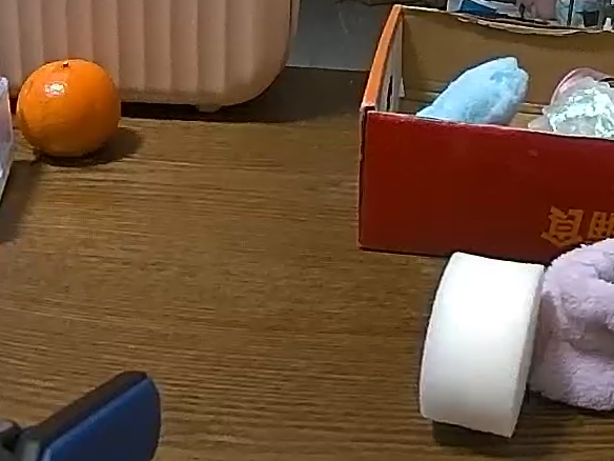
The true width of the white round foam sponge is 3.3 centimetres.
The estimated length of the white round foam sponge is 5.4 centimetres.
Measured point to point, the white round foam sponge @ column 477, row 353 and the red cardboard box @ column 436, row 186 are 13.0 centimetres apart.
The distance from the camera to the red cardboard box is 35.3 centimetres.
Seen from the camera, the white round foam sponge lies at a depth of 23.3 centimetres.
